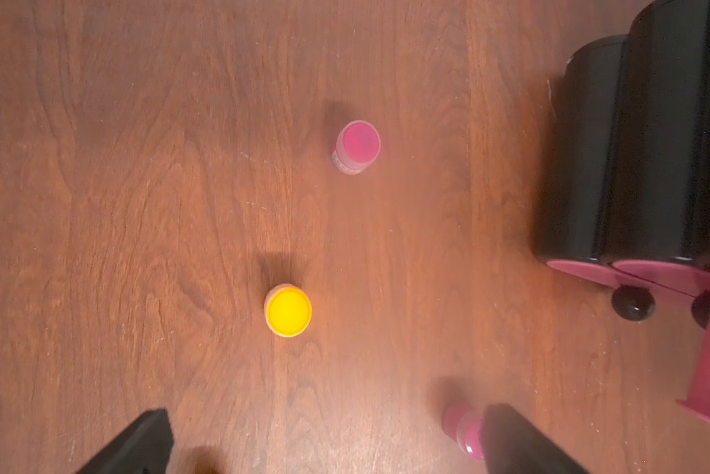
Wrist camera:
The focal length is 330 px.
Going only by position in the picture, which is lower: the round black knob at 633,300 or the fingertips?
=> the fingertips
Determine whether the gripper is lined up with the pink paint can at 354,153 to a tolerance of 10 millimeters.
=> no
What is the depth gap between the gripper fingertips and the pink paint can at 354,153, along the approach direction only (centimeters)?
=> 18.7 centimeters
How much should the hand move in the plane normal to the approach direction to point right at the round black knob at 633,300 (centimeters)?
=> 26.5 centimeters right, 10.1 centimeters down
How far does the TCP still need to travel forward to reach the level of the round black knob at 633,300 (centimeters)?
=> 16.9 centimeters
